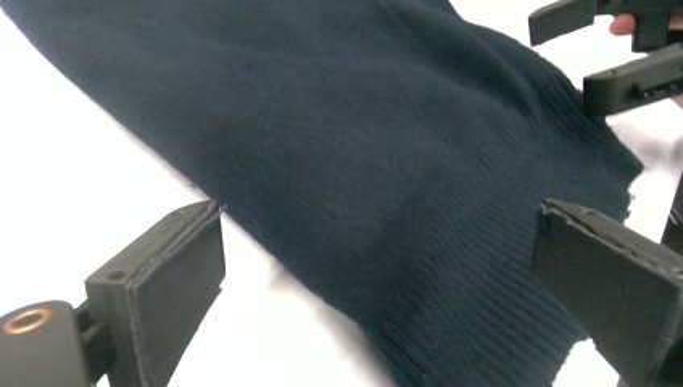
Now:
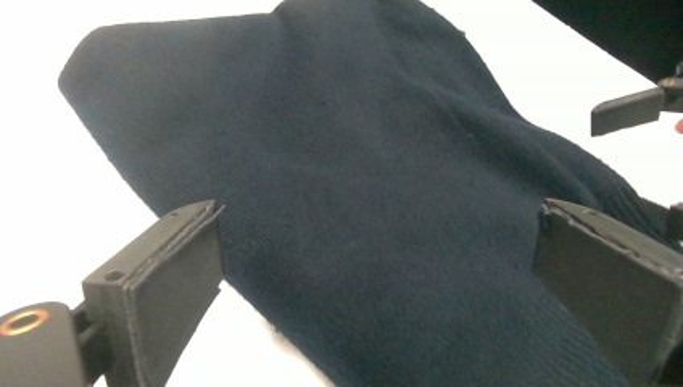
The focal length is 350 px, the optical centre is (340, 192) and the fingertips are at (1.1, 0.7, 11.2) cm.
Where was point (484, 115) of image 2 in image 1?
[422, 11]
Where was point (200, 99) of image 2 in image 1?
out of view
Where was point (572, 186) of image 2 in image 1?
[509, 76]
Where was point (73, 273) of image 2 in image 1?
out of view
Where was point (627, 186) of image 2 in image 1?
[562, 76]
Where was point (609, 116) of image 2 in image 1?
[546, 22]
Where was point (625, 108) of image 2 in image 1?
[561, 12]
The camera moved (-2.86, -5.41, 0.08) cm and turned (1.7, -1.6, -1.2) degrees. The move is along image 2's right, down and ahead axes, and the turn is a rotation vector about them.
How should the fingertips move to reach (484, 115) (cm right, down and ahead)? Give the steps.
In image 1: (422, 11)
Lens distortion: small
Corrected for the turn = (422, 11) rotated by (-1.7, 1.6, 1.2) degrees = (435, 25)
Shift in y = 25 − 115 = -90 px
Pixels from centre = 25 − 192 = -167 px
Depth = (focal length × move down − pixels from centre × move ahead) / shift = (350 × (-5.41) − (-167) × 0.08) / (-90) = (-1893.5 − (-13.36)) / (-90) = -1880.14 / (-90) = 20.9 cm
Right of the camera = (x − centre x) × depth / focal length = (484 − 340) × 20.9 / 350 = 8.6 cm
Down from the camera = (y − centre y) × depth / focal length = (115 − 192) × 20.9 / 350 = -4.6 cm
From the fingertips = (right, down, depth) − fingertips = (8.6, -4.6, 20.9) − (1.1, 0.7, 11.2) = (7.5, -5.3, 9.7) cm
Between the fingers? no
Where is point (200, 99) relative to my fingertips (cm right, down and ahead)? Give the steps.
In image 1: out of view, so can't triangulate
Depth ≈ 18.9 cm
Right of the camera = (x − centre x) × depth / focal length = (200 − 340) × 18.9 / 350 = -7.6 cm
Down from the camera = (y − centre y) × depth / focal length = (99 − 192) × 18.9 / 350 = -5.0 cm
From the fingertips = (right, down, depth) − fingertips = (-7.6, -5.0, 18.9) − (1.1, 0.7, 11.2) = (-8.7, -5.7, 7.7) cm
Between the fingers? no
